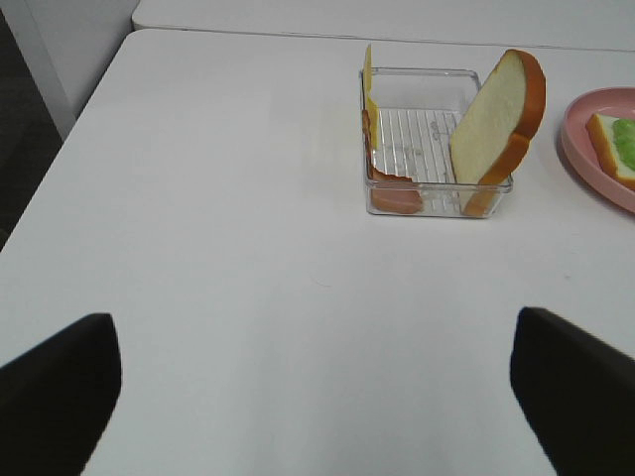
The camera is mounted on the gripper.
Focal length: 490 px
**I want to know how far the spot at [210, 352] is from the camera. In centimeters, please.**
37.6 cm.

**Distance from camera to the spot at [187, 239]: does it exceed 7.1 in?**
Yes.

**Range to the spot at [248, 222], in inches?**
18.3 in.

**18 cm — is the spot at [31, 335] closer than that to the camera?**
No.

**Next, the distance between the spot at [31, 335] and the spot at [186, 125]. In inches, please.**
10.7 in.

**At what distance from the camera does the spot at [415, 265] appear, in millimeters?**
438 mm.

